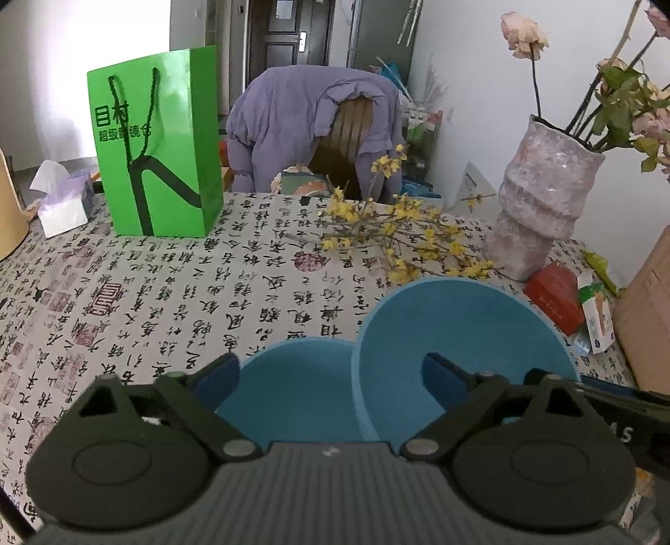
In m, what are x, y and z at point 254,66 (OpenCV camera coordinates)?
(-1.181, -3.258, 3.895)

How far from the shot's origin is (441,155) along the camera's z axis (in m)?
1.735

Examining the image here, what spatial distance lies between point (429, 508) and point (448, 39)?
7.699ft

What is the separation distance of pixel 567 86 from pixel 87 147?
3857 mm

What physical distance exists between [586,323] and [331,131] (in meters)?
0.940

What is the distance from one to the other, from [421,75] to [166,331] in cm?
265.8

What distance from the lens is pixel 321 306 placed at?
388mm

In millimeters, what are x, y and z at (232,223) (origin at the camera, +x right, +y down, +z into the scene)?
(-165, -92, 499)

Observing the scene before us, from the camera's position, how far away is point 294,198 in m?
0.573

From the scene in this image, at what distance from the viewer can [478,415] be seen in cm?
6.8

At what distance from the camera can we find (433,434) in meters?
0.062

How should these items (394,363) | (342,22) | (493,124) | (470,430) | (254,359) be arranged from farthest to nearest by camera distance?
(342,22) → (493,124) → (254,359) → (394,363) → (470,430)

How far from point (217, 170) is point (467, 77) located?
5.204 feet

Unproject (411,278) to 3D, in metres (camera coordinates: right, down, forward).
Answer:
(0.111, 0.000, 0.427)

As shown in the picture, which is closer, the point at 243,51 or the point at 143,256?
the point at 143,256

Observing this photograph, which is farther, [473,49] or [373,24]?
[373,24]

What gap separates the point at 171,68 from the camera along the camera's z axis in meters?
0.289

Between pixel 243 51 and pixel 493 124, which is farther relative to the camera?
pixel 243 51

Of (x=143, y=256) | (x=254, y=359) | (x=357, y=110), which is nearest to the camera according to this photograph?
(x=254, y=359)

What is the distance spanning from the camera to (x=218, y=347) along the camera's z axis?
328 millimetres

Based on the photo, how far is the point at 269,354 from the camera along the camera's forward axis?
243 mm

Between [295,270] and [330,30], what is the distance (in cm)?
477.0

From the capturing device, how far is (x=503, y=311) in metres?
0.209
